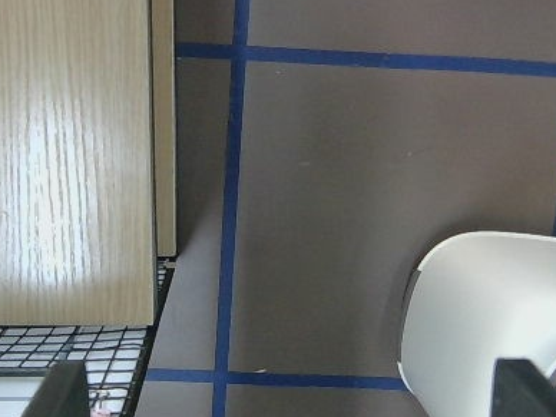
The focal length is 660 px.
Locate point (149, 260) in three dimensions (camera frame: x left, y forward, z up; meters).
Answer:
(0.075, 0.383, -0.030)

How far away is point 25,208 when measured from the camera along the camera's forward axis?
1.179 ft

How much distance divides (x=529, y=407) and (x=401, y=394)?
0.395 m

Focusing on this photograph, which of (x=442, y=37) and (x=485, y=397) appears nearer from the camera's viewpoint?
(x=485, y=397)

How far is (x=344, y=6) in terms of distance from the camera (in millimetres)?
467

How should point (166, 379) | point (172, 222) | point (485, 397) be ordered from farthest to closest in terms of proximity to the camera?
1. point (166, 379)
2. point (172, 222)
3. point (485, 397)

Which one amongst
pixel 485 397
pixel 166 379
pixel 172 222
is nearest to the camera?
pixel 485 397

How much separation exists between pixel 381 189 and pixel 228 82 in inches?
5.26

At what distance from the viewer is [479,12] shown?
0.476m

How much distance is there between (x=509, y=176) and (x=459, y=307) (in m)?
0.131

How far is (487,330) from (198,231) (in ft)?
0.681

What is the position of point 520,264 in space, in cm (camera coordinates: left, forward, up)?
(-14.6, 41.2, -3.4)

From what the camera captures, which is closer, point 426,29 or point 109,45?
point 109,45

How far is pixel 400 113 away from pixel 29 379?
30.2 cm

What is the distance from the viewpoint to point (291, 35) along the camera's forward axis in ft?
1.527

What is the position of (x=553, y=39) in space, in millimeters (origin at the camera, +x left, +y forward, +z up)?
(-193, 483, 119)

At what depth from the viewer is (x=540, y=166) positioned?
1.616 ft

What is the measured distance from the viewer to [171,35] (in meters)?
0.422

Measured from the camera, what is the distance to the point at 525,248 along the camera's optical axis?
0.459 m

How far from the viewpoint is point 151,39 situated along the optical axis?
1.223 ft

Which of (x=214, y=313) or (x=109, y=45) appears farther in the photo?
(x=214, y=313)

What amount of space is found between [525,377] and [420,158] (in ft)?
1.189

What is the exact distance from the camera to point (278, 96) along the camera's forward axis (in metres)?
0.470
